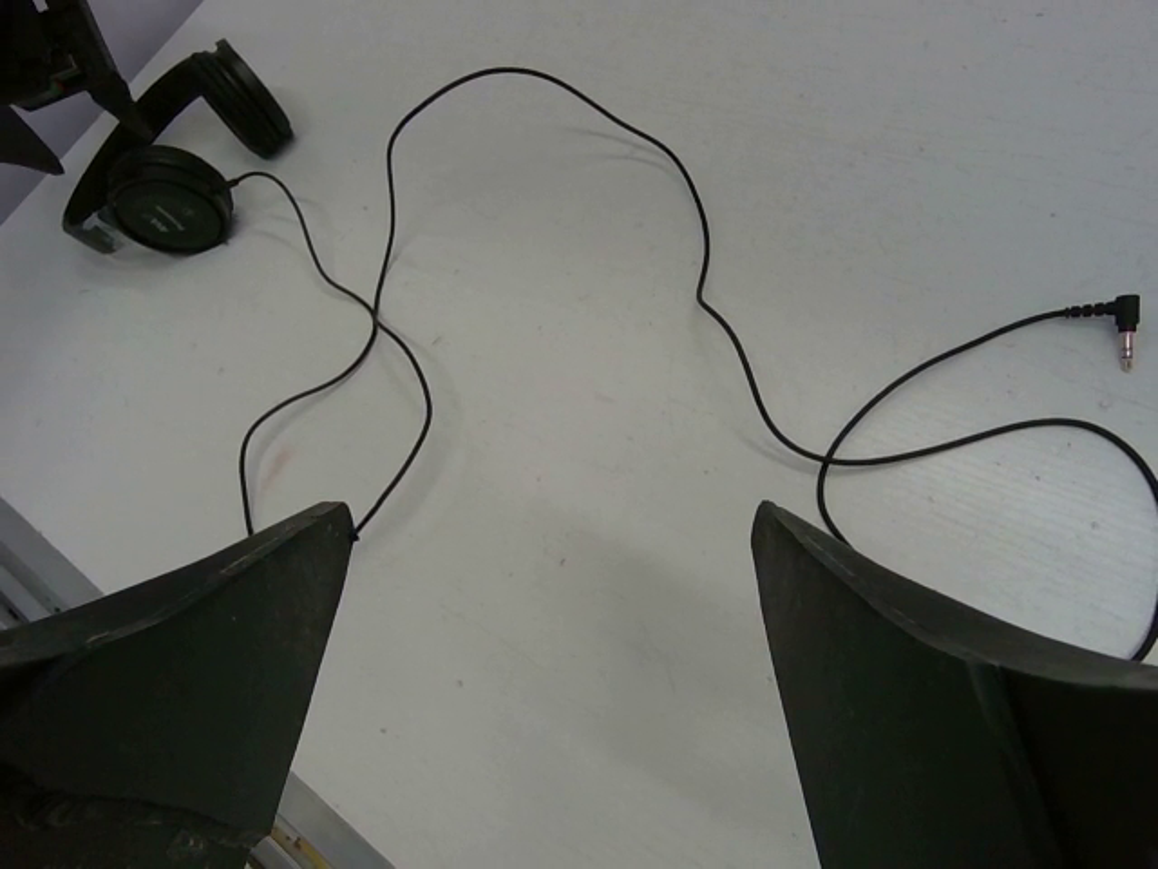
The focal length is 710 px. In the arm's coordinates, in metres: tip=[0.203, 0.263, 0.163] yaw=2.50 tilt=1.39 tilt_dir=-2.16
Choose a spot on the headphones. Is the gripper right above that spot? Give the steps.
Headphones: pixel (142, 190)
Spot straight below the gripper: (680, 660)
Offset right in the image ≈ -0.301 m
Offset up in the image ≈ 0.282 m
Image right, in the arm's axes = (cos(yaw), sin(yaw)) = (cos(2.50), sin(2.50)) = (-0.801, 0.598)
Image up, in the arm's axes = (-sin(yaw), cos(yaw)) = (-0.598, -0.801)
Move = offset right × image right + offset up × image up = -0.301 × (-0.801, 0.598) + 0.282 × (-0.598, -0.801) = (0.072, -0.406) m
New position = tip + move = (0.203, 0.263) + (0.072, -0.406) = (0.275, -0.143) m
Distance to move = √(0.072² + (-0.406)²) = 0.412 m
Lined up (within 0.02 m)? 0.412 ≥ 0.02, so no
